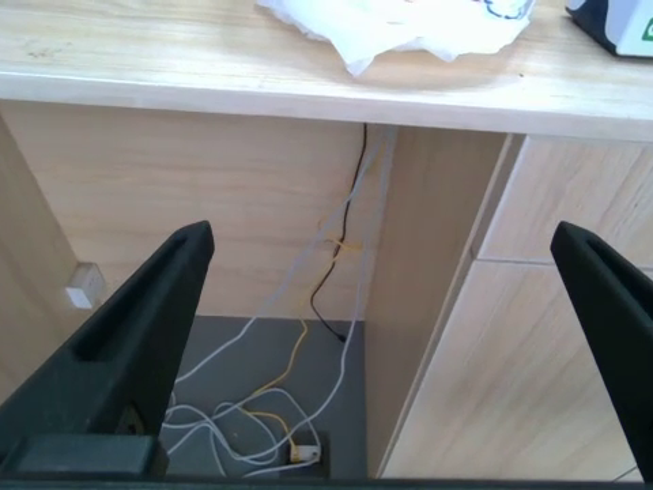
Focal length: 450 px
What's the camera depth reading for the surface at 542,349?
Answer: The surface at 542,349 sits 19.9 inches from the camera.
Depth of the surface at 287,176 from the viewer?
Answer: From where the picture was taken, the surface at 287,176 is about 35.6 inches away.
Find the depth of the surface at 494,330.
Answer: In camera coordinates, the surface at 494,330 has a depth of 18.8 inches.
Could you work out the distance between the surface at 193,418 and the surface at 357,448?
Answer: The surface at 193,418 and the surface at 357,448 are 15.5 inches apart.
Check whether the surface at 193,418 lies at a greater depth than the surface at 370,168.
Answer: Yes.
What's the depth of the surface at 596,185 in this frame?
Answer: The distance from the camera to the surface at 596,185 is 13.6 inches.
